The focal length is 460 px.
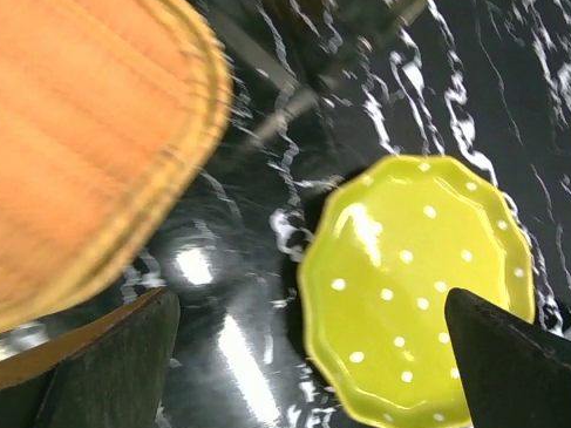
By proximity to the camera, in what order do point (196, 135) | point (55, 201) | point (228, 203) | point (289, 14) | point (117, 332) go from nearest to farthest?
point (117, 332)
point (55, 201)
point (196, 135)
point (228, 203)
point (289, 14)

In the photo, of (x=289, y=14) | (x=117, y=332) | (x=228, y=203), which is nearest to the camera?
(x=117, y=332)

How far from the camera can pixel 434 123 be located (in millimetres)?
351

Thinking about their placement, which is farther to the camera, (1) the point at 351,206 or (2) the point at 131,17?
(1) the point at 351,206

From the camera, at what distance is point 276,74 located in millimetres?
310

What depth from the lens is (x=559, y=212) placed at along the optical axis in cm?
38.9

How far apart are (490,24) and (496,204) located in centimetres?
16.1

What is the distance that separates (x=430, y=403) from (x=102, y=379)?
10.83 inches

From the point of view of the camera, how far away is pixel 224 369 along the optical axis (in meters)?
0.277

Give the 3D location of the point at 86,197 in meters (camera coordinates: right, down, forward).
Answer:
(-0.098, -0.008, 0.235)

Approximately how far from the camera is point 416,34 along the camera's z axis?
354mm

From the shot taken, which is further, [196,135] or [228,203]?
[228,203]

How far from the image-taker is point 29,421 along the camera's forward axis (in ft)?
0.240

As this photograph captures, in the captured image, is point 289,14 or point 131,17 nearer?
point 131,17

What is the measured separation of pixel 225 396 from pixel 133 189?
5.32 inches

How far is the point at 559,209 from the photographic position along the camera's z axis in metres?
0.390

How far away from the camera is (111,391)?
0.101 m

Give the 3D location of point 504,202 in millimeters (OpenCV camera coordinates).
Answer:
(167, -9, 337)

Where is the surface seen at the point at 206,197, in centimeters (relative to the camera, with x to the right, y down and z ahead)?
(-4.7, -1.0, 28.5)

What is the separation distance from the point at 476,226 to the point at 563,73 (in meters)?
0.191

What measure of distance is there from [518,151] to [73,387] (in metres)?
0.388

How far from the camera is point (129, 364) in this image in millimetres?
110

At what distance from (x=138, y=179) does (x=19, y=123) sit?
0.061 metres
